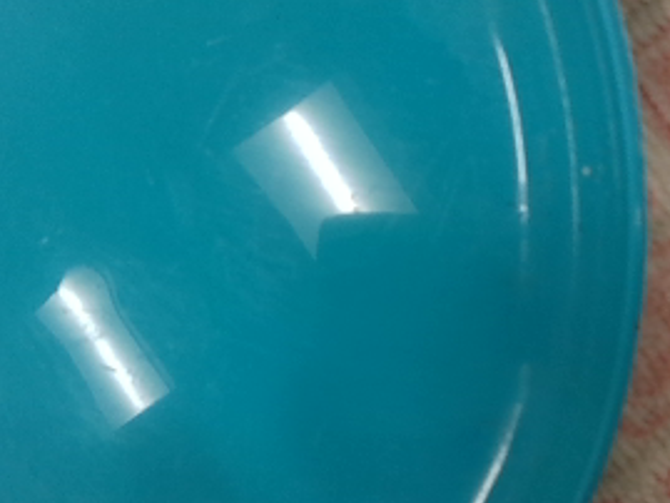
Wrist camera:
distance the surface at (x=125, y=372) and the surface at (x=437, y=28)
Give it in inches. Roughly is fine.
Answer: 3
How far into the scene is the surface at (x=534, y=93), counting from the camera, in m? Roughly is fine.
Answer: 0.09
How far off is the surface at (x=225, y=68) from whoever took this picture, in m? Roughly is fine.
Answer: 0.10
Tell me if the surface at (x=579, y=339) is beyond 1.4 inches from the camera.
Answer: Yes
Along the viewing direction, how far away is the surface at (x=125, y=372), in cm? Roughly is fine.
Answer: 12
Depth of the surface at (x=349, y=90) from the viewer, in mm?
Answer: 98
